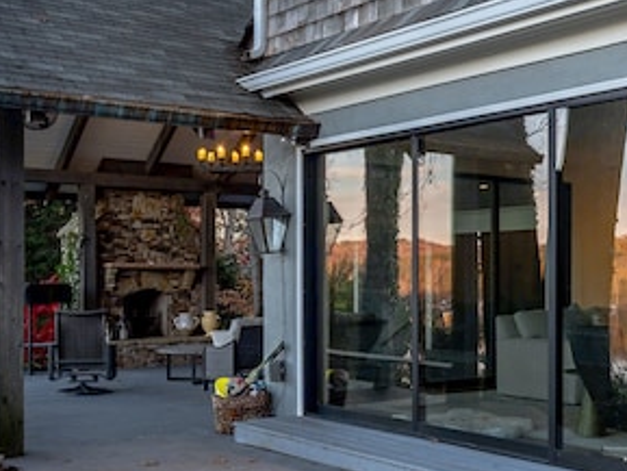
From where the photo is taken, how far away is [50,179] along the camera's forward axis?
11456 mm

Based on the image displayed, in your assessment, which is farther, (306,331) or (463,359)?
(306,331)

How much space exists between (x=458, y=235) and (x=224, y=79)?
2.32 meters

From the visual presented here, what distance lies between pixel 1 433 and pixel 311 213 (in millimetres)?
2604

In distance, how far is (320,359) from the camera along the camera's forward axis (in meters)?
6.91

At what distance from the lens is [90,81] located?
20.1ft

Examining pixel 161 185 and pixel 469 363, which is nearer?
pixel 469 363

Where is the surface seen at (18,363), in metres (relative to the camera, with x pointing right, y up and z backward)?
(-1.88, -0.83, -6.13)

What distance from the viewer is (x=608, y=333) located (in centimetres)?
473

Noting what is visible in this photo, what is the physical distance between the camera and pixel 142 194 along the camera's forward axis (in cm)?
1221

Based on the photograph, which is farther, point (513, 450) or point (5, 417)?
point (5, 417)

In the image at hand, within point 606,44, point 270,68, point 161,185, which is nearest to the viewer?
point 606,44

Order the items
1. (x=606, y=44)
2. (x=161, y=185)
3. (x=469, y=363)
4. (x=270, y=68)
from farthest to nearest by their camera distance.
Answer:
1. (x=161, y=185)
2. (x=270, y=68)
3. (x=469, y=363)
4. (x=606, y=44)

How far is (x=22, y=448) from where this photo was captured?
6232 millimetres

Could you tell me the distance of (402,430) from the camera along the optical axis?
6029 millimetres

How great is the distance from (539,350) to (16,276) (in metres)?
3.36

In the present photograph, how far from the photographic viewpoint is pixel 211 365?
30.4 feet

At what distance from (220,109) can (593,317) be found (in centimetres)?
298

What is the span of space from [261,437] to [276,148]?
225 centimetres

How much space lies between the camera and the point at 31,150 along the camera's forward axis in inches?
447

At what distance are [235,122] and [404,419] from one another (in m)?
2.34

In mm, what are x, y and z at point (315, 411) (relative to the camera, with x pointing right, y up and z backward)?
(22, -1317, -6878)

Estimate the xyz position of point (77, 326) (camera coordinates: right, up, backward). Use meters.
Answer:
(-2.28, -0.90, -9.25)
